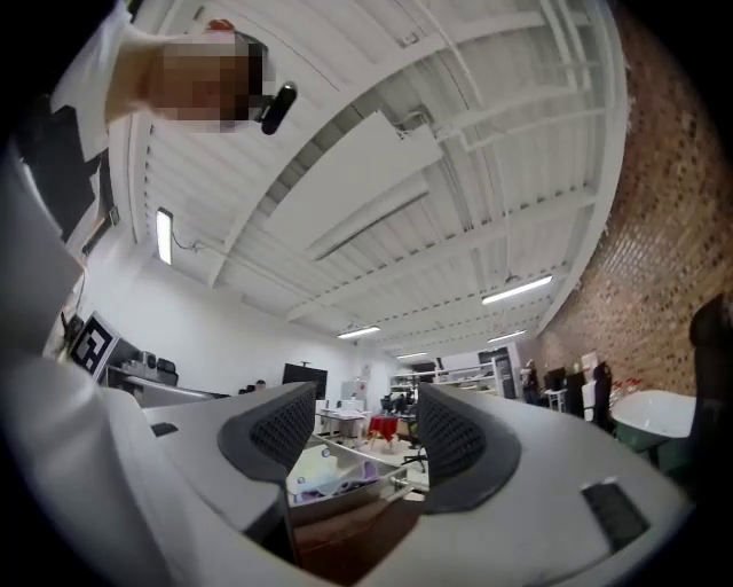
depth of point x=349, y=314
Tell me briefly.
Roughly 3.85 m from the viewpoint.
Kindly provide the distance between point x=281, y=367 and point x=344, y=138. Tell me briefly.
I'd say 4.11 m.
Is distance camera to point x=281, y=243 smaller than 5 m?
Yes.
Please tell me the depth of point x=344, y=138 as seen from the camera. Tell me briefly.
Approximately 0.90 m.
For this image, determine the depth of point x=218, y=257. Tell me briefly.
Close to 2.08 m.
